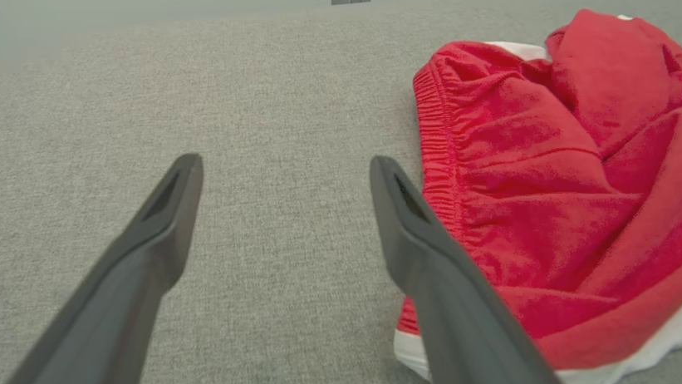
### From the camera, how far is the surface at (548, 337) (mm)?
around 148 mm

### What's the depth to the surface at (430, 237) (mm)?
around 84 mm

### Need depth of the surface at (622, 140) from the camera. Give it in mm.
around 212 mm

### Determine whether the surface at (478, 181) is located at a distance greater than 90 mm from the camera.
yes

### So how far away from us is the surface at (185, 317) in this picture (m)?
around 0.174 m

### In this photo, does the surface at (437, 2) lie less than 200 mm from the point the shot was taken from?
no

